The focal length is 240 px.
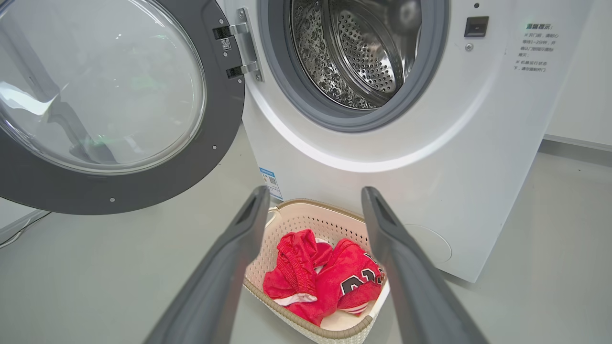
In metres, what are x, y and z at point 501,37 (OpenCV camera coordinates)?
(0.230, -0.176, 0.256)

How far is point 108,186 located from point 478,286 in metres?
0.79

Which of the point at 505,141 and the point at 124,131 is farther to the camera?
the point at 124,131

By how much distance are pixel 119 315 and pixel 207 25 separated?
0.73 metres

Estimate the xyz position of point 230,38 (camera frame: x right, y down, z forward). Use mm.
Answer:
(-149, -310, 476)

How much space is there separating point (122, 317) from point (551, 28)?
956mm

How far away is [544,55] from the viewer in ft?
0.77

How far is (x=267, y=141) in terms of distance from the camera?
632 millimetres

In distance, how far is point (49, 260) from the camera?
2.674 ft

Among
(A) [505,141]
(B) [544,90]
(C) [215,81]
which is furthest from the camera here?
(C) [215,81]

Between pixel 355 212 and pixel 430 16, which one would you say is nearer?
pixel 430 16

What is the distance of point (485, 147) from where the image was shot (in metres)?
0.32

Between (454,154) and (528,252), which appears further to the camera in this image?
(528,252)

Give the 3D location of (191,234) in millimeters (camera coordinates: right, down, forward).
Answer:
(-391, 157, 819)

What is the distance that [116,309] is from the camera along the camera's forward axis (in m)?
0.61

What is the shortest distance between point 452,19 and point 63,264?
1238 millimetres

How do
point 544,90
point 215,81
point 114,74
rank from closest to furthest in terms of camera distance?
1. point 544,90
2. point 114,74
3. point 215,81

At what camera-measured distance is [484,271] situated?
0.53 metres

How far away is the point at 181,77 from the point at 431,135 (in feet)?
1.48

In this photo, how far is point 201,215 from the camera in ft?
2.92

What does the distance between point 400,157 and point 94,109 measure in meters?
0.52

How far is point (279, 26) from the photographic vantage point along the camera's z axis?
474 mm

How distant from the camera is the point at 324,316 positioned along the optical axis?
19.00 inches
